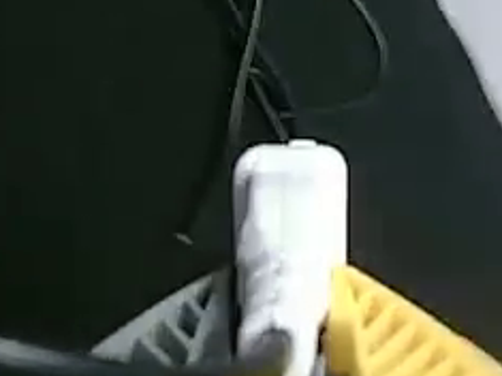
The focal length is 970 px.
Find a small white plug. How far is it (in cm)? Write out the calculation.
Position in the image: (289, 184)
Edge pixels: (238, 270), (332, 270)
Size in pixels = 332 - 238 = 94 px
Real size ≈ 1.2 cm
Depth = focal length × real size / size in pixels = 970 × 1.2 / 94 = 12.4 cm
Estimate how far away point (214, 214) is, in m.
0.336
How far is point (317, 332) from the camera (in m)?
0.117
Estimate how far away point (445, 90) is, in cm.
50.9
